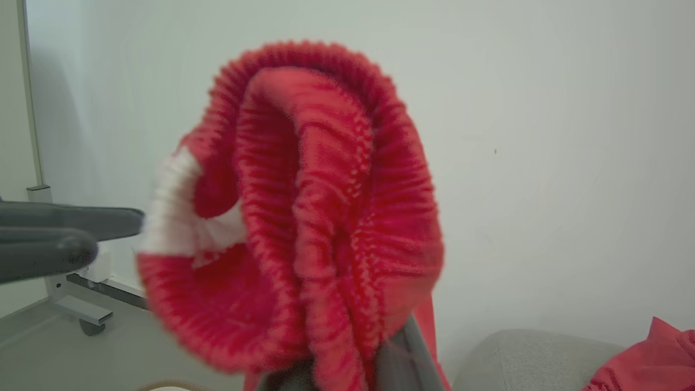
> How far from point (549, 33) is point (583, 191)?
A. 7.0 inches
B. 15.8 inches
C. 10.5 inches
C.
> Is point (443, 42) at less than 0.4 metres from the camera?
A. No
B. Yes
A.
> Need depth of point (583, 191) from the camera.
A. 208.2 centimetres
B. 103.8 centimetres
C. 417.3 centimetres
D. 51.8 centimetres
D.
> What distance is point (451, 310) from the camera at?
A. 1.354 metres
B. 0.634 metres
B.
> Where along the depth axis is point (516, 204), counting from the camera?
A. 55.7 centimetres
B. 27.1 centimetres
A.
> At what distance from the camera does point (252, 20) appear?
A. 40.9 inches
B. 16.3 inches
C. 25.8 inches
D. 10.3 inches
C.
